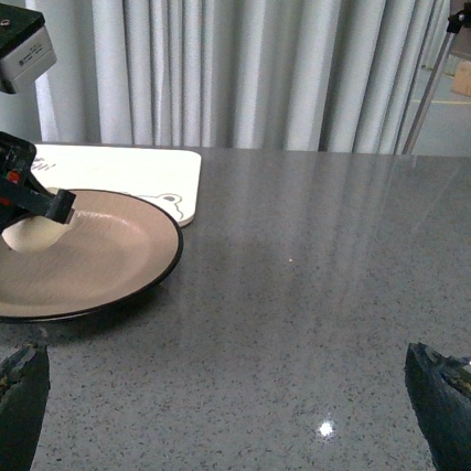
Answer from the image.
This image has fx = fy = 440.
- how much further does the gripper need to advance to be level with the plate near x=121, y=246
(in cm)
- 30.0 centimetres
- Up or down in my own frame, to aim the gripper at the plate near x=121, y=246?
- down
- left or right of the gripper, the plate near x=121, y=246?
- left
